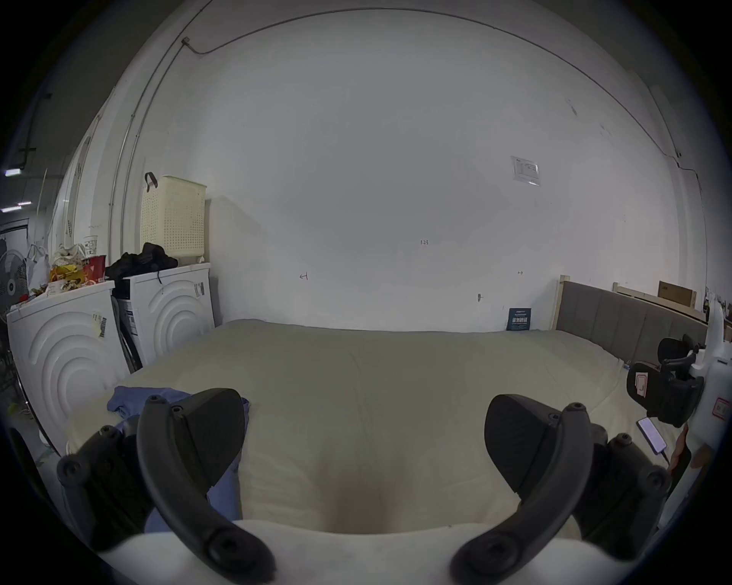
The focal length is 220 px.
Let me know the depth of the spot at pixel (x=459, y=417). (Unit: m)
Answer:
The estimated depth of the spot at pixel (x=459, y=417) from the camera is 0.46 metres.
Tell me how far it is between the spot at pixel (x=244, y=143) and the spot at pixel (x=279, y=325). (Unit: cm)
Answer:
Taking depth into account, the spot at pixel (x=244, y=143) and the spot at pixel (x=279, y=325) are 119 centimetres apart.
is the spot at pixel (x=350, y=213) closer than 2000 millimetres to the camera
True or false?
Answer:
True
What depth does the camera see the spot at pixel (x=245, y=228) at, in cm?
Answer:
The z-distance from the camera to the spot at pixel (x=245, y=228) is 113 centimetres.
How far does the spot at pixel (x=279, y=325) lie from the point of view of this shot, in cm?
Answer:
The spot at pixel (x=279, y=325) is at a depth of 112 centimetres.
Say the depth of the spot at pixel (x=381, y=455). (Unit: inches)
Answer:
The distance between the lens and the spot at pixel (x=381, y=455) is 14 inches.
